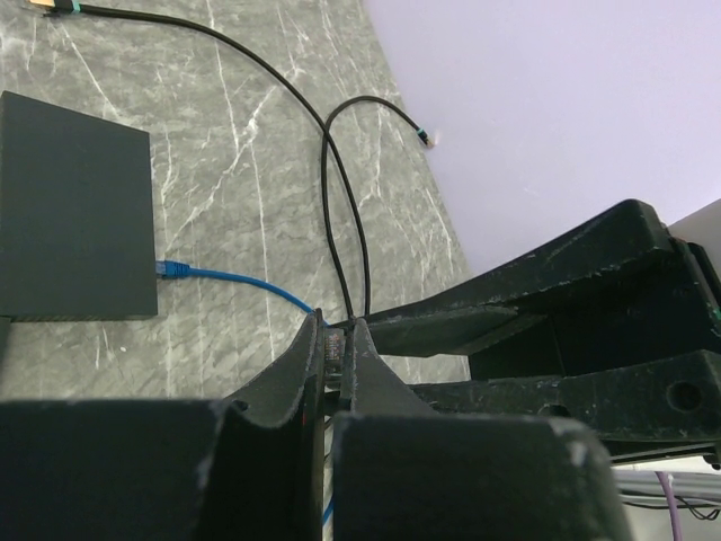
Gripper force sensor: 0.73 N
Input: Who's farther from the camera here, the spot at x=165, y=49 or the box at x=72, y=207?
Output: Farther: the spot at x=165, y=49
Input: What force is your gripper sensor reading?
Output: The gripper force sensor reads 0.73 N.
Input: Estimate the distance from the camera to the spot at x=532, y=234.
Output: It's 73.6 cm away.
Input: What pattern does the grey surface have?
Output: Marble-like white veins
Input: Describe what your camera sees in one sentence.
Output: A dark gripper is over a grey marbled surface with a flat dark box, a blue cable plugged into the box, and a black cable with loose ends.
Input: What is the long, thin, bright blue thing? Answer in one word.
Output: Cable
